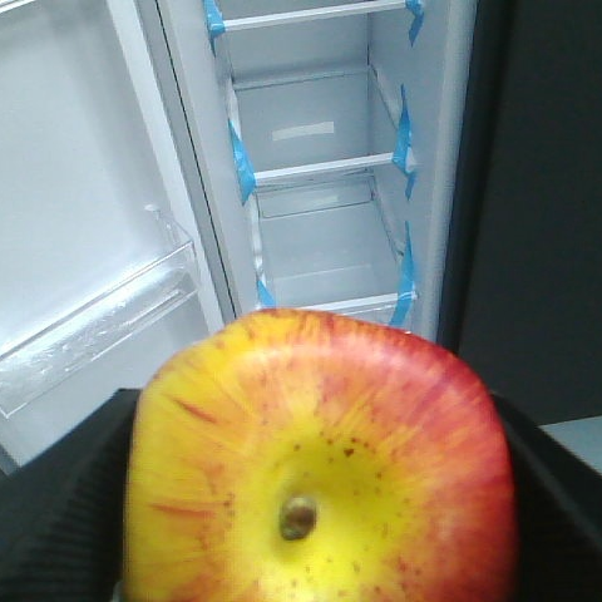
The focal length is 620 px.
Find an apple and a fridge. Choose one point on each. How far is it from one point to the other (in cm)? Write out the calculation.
Apple: pixel (320, 454), depth: about 9.3 cm
Fridge: pixel (144, 172), depth: about 70.4 cm
Difference in the image plane: about 24.3 cm
Depth difference = 70.4 - 9.3 = 61.1 cm
Straight-line distance = sqrt(difference in the image plane^2 + depth difference^2) = sqrt(24.3^2 + 61.1^2) = 65.8 cm
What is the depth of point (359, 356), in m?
0.098
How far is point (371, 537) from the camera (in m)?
0.090
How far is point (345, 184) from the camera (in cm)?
143.6
